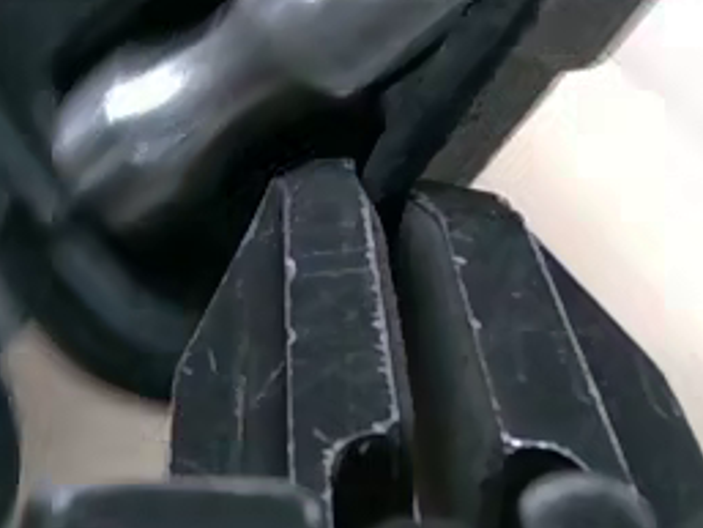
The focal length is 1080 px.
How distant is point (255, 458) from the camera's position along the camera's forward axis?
6.6cm

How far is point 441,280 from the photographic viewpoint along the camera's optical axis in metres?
0.083

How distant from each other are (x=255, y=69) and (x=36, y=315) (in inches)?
2.06

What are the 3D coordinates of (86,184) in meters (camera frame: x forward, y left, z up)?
(0.129, 0.032, 0.010)

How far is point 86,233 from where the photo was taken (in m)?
0.135

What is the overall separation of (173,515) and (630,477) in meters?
0.027

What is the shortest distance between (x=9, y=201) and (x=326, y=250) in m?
0.067

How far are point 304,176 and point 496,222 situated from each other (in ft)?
0.065

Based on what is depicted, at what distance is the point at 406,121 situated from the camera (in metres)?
0.106

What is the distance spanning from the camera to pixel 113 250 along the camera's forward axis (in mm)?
136

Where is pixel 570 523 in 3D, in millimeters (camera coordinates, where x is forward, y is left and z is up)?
(62, -12, -14)

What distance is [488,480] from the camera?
6.6cm

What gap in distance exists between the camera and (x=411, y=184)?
0.359 ft

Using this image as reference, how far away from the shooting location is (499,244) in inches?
3.37

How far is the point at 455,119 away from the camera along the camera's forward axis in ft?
0.340

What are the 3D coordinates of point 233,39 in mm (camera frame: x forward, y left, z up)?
(107, 12, 23)

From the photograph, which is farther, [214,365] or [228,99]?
[228,99]
